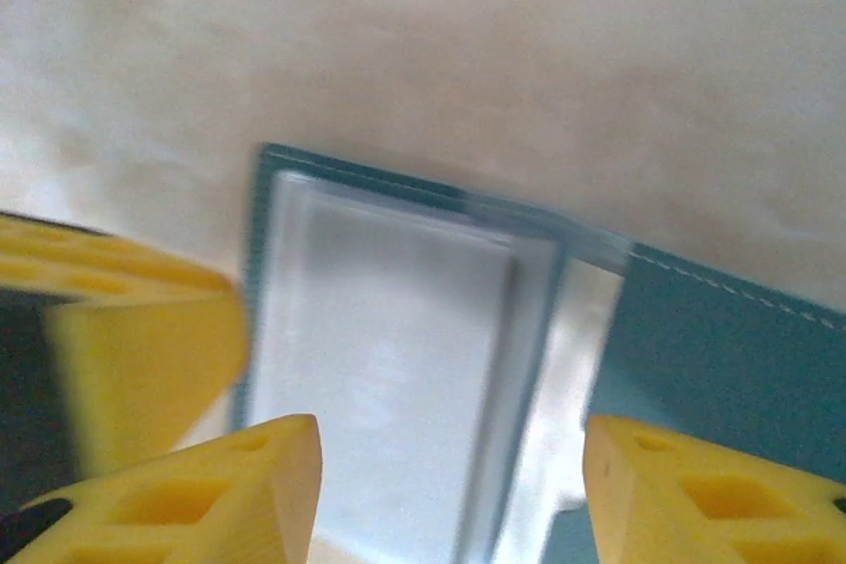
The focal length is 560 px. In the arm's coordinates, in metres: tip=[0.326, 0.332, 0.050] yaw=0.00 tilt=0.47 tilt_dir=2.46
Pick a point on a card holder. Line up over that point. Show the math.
Card holder: pixel (745, 355)
Going straight down, the gripper lands at: (511, 363)
Error right in the picture ~ 0.049 m
Error up in the picture ~ 0.007 m
Picture right, in the arm's axes = (cos(yaw), sin(yaw)) = (cos(0.00), sin(0.00)) = (1.000, 0.000)
Picture up, in the arm's axes = (-sin(yaw), cos(yaw)) = (0.000, 1.000)
Move = error right * picture right + error up * picture up = 0.049 * (1.000, 0.000) + 0.007 * (0.000, 1.000) = (0.049, 0.007) m
New position = tip + move = (0.326, 0.332) + (0.049, 0.007) = (0.375, 0.339) m
Distance to move = sqrt(0.049**2 + 0.007**2) = 0.049 m
Lined up already (within 0.02 m)? 0.049 >= 0.02, so no
